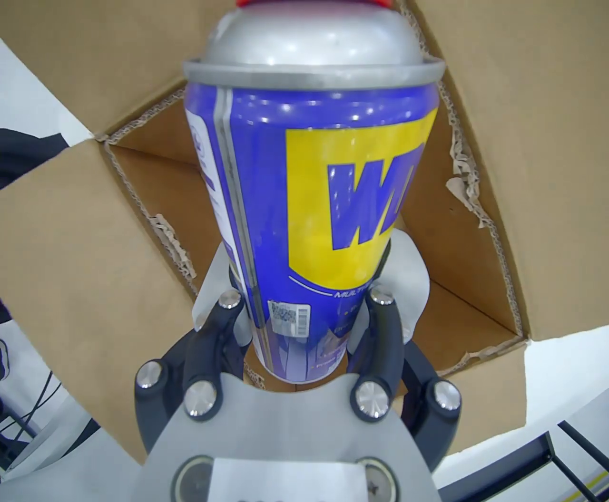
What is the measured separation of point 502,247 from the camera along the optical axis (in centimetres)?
17.0

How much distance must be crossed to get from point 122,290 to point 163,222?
2.34 inches

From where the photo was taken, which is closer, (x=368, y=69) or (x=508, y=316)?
(x=368, y=69)

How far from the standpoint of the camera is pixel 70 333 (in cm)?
17.3

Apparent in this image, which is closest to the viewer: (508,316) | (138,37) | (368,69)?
(368,69)

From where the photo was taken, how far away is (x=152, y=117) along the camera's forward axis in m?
0.161

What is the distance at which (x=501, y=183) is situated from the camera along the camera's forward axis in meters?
0.152

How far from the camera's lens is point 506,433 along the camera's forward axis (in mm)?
402

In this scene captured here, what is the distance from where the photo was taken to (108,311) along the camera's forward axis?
172 millimetres

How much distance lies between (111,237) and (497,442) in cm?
73.9

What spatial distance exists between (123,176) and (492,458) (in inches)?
31.41

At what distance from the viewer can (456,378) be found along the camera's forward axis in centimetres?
19.5

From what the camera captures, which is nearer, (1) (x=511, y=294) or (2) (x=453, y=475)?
(1) (x=511, y=294)

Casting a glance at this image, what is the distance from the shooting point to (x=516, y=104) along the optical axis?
135 millimetres

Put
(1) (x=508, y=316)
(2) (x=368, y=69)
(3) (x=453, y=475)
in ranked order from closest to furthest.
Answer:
(2) (x=368, y=69) < (1) (x=508, y=316) < (3) (x=453, y=475)

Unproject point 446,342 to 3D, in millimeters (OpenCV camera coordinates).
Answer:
(161, 105, 228)

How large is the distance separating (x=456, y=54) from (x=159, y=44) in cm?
19.3

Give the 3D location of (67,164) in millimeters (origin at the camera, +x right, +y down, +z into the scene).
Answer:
(-170, -59, 162)

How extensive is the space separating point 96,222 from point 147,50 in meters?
0.125

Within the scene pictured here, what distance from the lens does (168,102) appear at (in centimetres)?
15.6

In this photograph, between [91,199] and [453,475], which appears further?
[453,475]

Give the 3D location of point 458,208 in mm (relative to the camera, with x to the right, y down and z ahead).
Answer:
(144, -29, 189)

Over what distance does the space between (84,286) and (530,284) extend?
0.354m
